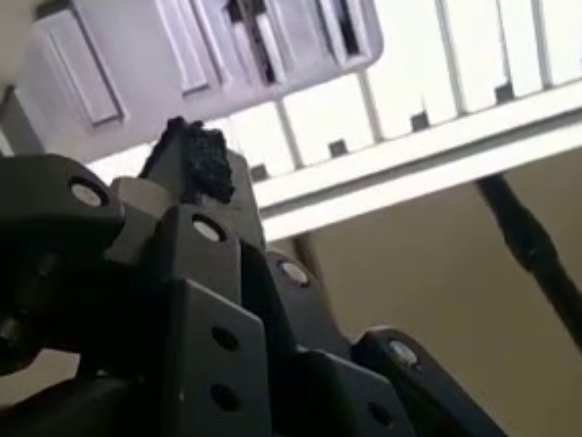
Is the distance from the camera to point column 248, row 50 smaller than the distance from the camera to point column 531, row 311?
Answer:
Yes.
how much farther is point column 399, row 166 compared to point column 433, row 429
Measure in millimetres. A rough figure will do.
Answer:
298 millimetres.
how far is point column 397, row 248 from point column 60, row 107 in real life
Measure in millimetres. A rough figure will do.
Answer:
1074 millimetres.
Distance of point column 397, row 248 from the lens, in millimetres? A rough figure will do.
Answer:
1383 millimetres.
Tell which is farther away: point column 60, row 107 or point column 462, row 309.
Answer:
Point column 462, row 309.
